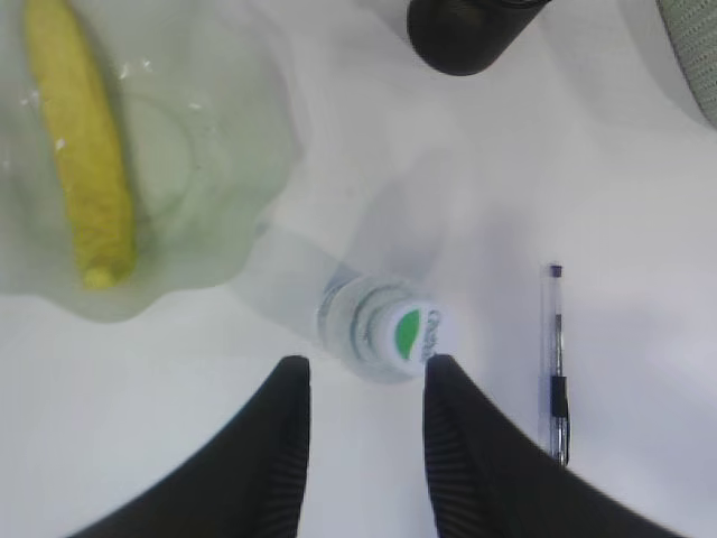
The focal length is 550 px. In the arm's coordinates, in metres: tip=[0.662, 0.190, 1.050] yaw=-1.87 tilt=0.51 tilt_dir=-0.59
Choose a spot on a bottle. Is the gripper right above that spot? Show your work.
Bottle: pixel (379, 325)
Where the gripper would land: (301, 340)
Gap right in the image: about 0.023 m
Gap up in the image: about 0.013 m
Image right, in the arm's axes = (cos(yaw), sin(yaw)) = (cos(-1.87), sin(-1.87)) = (-0.295, -0.956)
Image up, in the arm's axes = (-sin(yaw), cos(yaw)) = (0.956, -0.295)
Move = gap right * image right + gap up * image up = 0.023 * (-0.295, -0.956) + 0.013 * (0.956, -0.295) = (0.006, -0.026) m
New position = tip + move = (0.662, 0.190) + (0.006, -0.026) = (0.668, 0.164) m
Distance to move = sqrt(0.006^2 + (-0.026)^2) = 0.027 m
Lined up (within 0.02 m)? 0.027 >= 0.02, so no
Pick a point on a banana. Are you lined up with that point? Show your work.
Banana: pixel (81, 123)
Where the gripper would land: (301, 340)
Gap right in the image: about -0.137 m
Gap up in the image: about 0.132 m
Image right, in the arm's axes = (cos(yaw), sin(yaw)) = (cos(-1.87), sin(-1.87)) = (-0.295, -0.956)
Image up, in the arm's axes = (-sin(yaw), cos(yaw)) = (0.956, -0.295)
Move = gap right * image right + gap up * image up = -0.137 * (-0.295, -0.956) + 0.132 * (0.956, -0.295) = (0.167, 0.092) m
New position = tip + move = (0.662, 0.190) + (0.167, 0.092) = (0.829, 0.282) m
Distance to move = sqrt(0.167^2 + 0.092^2) = 0.191 m
Lined up (within 0.02 m)? 0.191 >= 0.02, so no
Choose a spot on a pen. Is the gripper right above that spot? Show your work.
Pen: pixel (558, 381)
Where the gripper would land: (301, 340)
Gap right in the image: about 0.190 m
Gap up in the image: about -0.028 m
Image right, in the arm's axes = (cos(yaw), sin(yaw)) = (cos(-1.87), sin(-1.87)) = (-0.295, -0.956)
Image up, in the arm's axes = (-sin(yaw), cos(yaw)) = (0.956, -0.295)
Move = gap right * image right + gap up * image up = 0.190 * (-0.295, -0.956) + (-0.028) * (0.956, -0.295) = (-0.083, -0.173) m
New position = tip + move = (0.662, 0.190) + (-0.083, -0.173) = (0.579, 0.017) m
Distance to move = sqrt((-0.083)^2 + (-0.173)^2) = 0.192 m
Lined up (within 0.02 m)? 0.192 >= 0.02, so no
